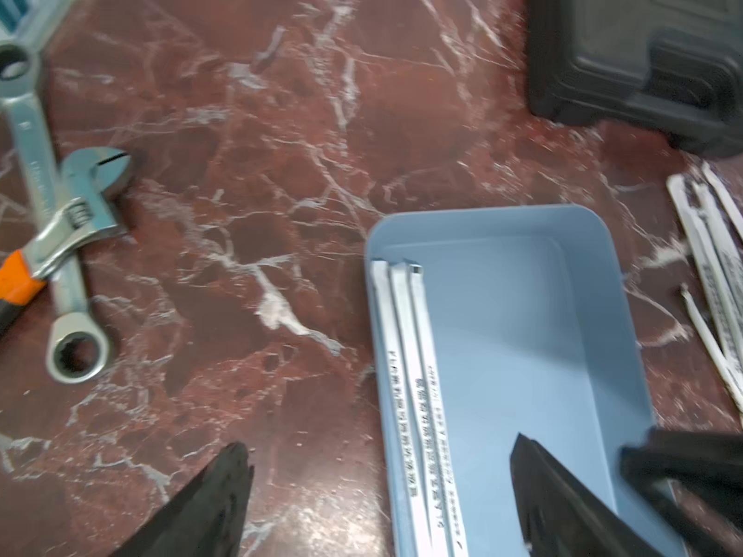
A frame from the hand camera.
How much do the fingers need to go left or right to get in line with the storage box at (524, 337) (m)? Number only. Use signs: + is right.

+0.112

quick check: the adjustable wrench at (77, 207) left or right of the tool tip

left

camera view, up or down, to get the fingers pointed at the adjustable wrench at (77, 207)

up

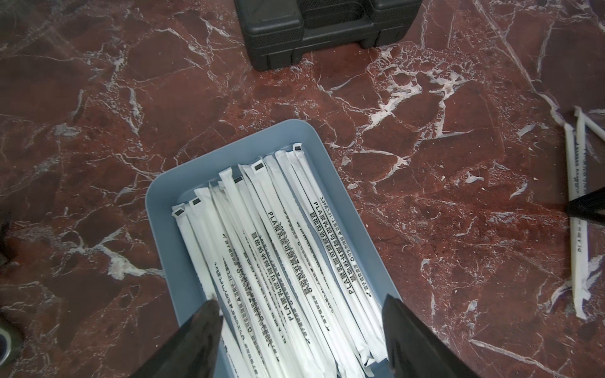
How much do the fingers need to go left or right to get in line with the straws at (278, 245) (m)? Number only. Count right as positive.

-0.025

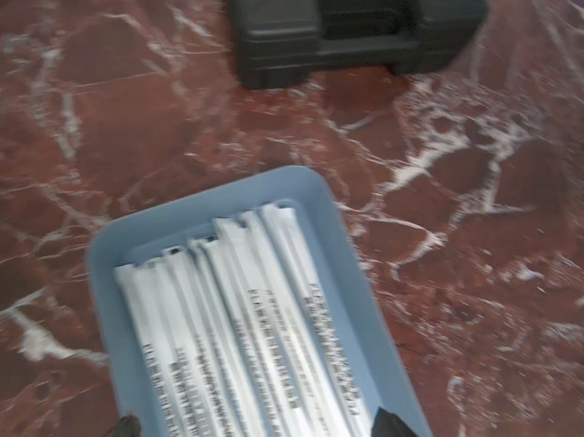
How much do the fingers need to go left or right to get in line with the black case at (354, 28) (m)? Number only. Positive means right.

+0.092

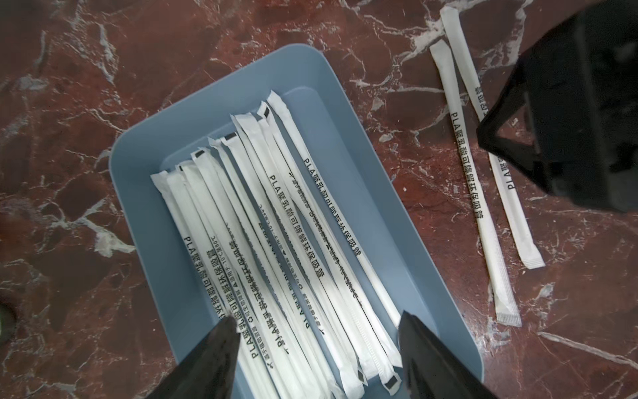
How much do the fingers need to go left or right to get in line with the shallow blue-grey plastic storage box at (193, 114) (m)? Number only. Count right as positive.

-0.105

